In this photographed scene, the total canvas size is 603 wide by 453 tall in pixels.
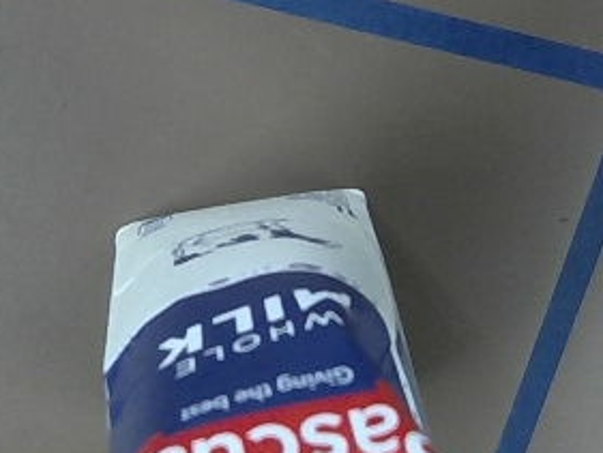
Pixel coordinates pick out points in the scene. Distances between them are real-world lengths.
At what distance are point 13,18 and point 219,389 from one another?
0.531 ft

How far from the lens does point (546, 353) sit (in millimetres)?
321

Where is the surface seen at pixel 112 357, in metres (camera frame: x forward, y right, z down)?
(0.198, -0.038, 0.026)

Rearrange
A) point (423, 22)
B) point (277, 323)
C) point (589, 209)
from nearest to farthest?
point (277, 323)
point (423, 22)
point (589, 209)

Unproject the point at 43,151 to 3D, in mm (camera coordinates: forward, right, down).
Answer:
(286, -75, -22)

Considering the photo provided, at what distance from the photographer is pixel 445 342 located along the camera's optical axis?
1.038 ft

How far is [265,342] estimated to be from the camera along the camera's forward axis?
0.161 meters

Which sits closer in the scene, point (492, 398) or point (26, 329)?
point (26, 329)

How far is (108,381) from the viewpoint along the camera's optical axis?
7.68 inches

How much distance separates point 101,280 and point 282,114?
0.074 metres

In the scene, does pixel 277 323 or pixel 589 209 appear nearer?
pixel 277 323

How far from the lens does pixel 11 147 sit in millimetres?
285

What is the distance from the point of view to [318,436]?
0.141 m

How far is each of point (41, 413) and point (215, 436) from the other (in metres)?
0.185

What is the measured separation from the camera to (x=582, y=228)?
1.012ft

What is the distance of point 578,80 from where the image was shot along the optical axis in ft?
0.964

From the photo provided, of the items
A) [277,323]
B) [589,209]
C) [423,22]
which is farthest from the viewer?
[589,209]

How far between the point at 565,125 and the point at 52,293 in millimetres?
162

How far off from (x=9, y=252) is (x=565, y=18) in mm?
176

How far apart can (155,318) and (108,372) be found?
0.64 inches

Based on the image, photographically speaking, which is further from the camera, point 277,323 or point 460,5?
point 460,5

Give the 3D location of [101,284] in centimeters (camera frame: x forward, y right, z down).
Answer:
(30.0, -6.1, 1.8)

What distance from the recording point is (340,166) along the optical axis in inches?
11.64
